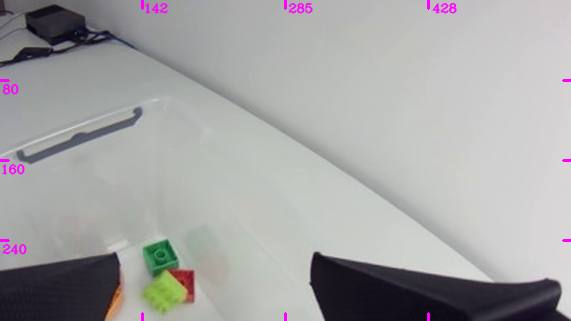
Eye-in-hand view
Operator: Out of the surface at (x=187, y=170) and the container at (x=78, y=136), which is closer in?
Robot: the container at (x=78, y=136)
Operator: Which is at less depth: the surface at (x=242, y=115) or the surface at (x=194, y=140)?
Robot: the surface at (x=194, y=140)
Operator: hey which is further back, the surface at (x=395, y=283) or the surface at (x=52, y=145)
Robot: the surface at (x=52, y=145)
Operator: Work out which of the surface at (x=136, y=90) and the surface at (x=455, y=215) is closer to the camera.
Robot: the surface at (x=455, y=215)
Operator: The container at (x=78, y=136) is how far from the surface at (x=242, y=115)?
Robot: approx. 37 centimeters
